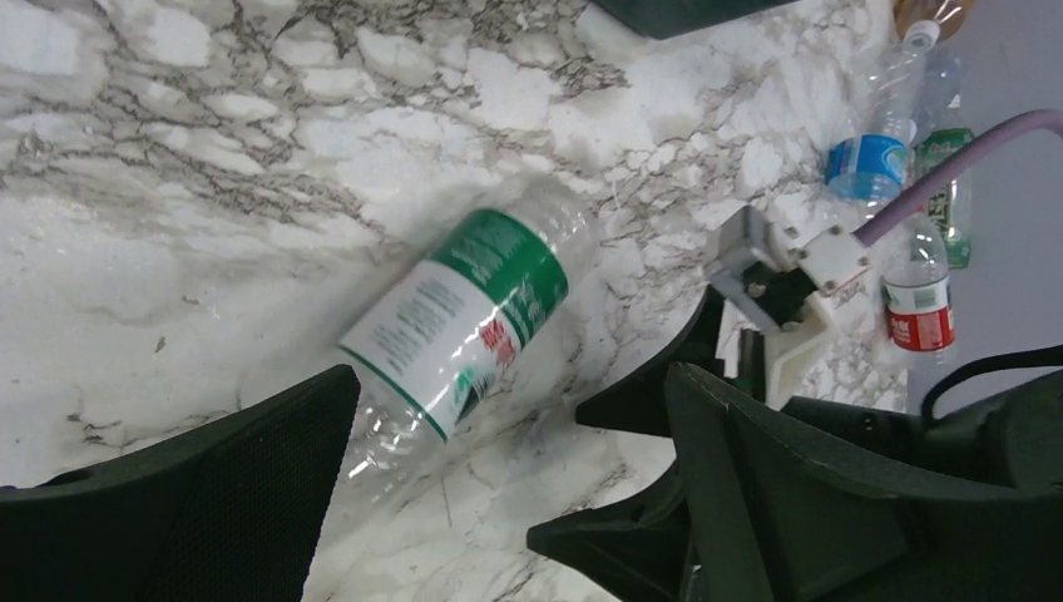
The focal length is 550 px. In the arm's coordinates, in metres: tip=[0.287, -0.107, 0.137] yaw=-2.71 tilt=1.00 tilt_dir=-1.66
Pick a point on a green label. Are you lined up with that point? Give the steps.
Green label: pixel (493, 250)
Where the gripper would land, going straight down: (379, 343)
Error right in the picture ≈ 0.052 m
Error up in the picture ≈ 0.038 m
Picture right, in the arm's axes = (cos(yaw), sin(yaw)) = (cos(-2.71), sin(-2.71)) = (-0.908, -0.418)
Picture up, in the arm's axes = (-sin(yaw), cos(yaw)) = (0.418, -0.908)
Move = error right * picture right + error up * picture up = 0.052 * (-0.908, -0.418) + 0.038 * (0.418, -0.908) = (-0.031, -0.056) m
Target = tip + move = (0.287, -0.107) + (-0.031, -0.056) = (0.256, -0.163) m
Length of the move = sqrt((-0.031)^2 + (-0.056)^2) = 0.064 m
Lined up (within 0.02 m)? 0.064 >= 0.02, so no
